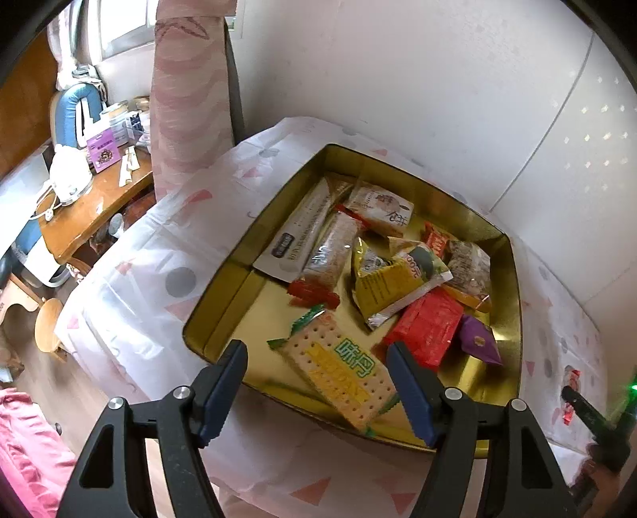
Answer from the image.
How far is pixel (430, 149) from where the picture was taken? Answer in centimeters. 35.6 cm
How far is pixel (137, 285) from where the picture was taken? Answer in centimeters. 19.3 cm
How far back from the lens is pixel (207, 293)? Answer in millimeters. 155 mm
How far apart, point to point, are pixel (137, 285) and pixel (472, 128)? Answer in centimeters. 50.6 cm
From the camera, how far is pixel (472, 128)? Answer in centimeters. 28.2 cm
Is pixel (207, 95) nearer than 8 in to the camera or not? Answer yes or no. no
